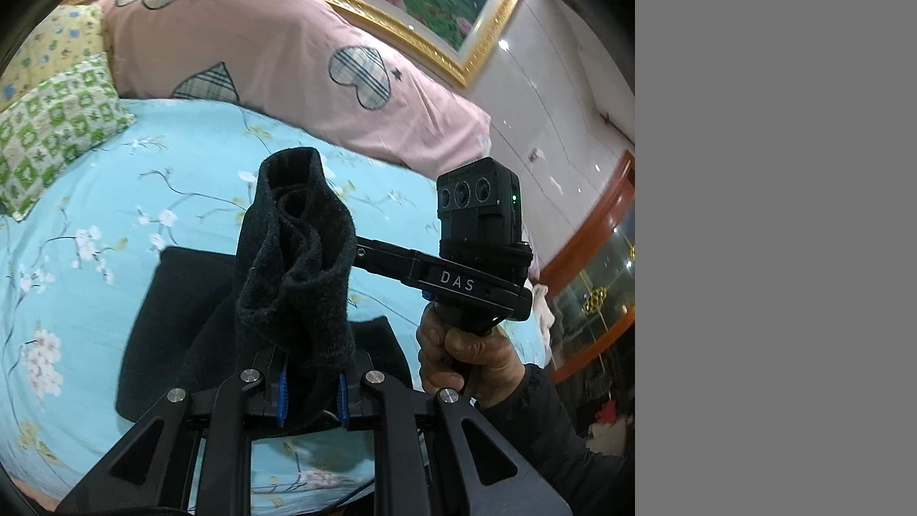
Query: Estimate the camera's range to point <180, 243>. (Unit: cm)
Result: 27.2 centimetres
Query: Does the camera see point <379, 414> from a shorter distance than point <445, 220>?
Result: Yes
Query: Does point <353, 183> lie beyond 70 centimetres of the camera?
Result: No
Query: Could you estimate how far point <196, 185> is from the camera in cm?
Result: 33.8 centimetres
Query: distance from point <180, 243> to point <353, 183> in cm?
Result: 39.5 centimetres
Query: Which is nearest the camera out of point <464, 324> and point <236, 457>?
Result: Point <236, 457>
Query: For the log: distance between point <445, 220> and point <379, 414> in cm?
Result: 16.9 centimetres
